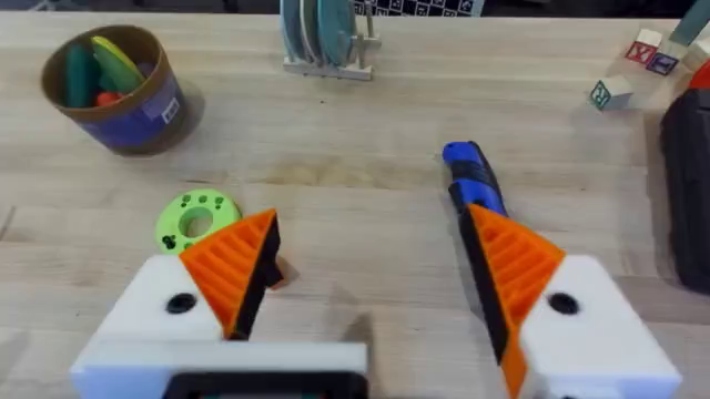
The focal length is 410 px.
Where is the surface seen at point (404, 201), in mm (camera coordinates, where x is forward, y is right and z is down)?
(474, 52, 9)

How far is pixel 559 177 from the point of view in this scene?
481 mm

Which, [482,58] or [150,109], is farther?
[482,58]

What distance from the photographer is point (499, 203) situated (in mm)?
427

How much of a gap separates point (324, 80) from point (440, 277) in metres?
0.320

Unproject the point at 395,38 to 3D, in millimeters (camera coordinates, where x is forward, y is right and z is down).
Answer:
(612, 54, -235)

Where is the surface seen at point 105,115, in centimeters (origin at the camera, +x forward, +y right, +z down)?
(44.2, -27.6, -8.5)

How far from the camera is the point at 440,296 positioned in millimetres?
418

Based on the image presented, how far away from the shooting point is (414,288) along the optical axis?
16.65 inches

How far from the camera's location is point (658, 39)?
0.546 m

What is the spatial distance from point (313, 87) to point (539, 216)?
339 millimetres

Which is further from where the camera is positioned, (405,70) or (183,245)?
(405,70)

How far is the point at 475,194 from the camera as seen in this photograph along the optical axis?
432 millimetres

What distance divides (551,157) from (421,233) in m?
0.193

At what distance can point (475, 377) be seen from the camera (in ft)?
1.243

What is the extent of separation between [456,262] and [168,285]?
322 millimetres

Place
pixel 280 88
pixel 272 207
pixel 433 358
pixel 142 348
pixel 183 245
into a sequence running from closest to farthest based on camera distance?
pixel 142 348
pixel 433 358
pixel 183 245
pixel 272 207
pixel 280 88

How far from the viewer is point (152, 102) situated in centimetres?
46.6

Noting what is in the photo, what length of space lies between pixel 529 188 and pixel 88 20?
729 millimetres

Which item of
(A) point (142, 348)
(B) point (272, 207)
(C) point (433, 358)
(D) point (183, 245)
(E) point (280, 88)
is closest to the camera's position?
(A) point (142, 348)

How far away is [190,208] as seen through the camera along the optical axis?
1.494 feet

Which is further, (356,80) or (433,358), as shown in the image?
(356,80)

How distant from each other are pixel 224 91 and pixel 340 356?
1.705ft
